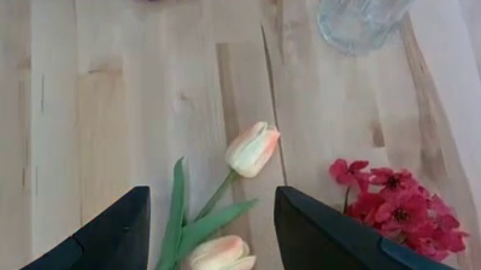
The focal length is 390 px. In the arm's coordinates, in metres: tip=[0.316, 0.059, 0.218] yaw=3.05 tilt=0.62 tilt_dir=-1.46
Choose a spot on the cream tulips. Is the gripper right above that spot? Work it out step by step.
Cream tulips: pixel (238, 209)
Where the gripper would land: (238, 227)
Error right in the picture ≈ 0.001 m
Error up in the picture ≈ 0.015 m
Picture right, in the arm's axes = (cos(yaw), sin(yaw)) = (cos(3.05), sin(3.05)) = (-0.996, 0.091)
Picture up, in the arm's axes = (-sin(yaw), cos(yaw)) = (-0.091, -0.996)
Move = error right × picture right + error up × picture up = 0.001 × (-0.996, 0.091) + 0.015 × (-0.091, -0.996) = (-0.002, -0.015) m
New position = tip + move = (0.316, 0.059) + (-0.002, -0.015) = (0.314, 0.044) m
Length of the move = √((-0.002)² + (-0.015)²) = 0.015 m
Lined up (within 0.02 m)? 0.015 < 0.02, so yes
